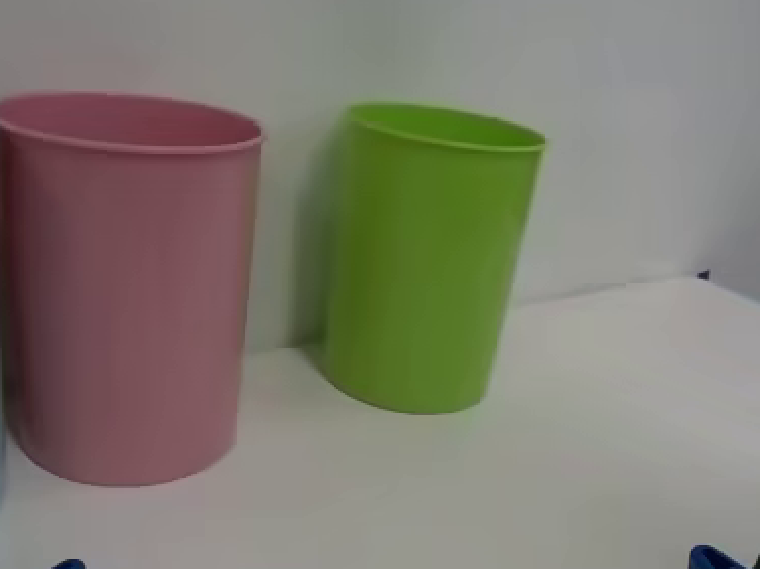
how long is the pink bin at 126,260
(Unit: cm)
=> 26.3
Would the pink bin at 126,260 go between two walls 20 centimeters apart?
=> Yep
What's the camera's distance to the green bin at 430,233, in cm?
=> 58.9
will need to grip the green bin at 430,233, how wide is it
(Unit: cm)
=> 14.2
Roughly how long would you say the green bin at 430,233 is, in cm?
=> 26.4
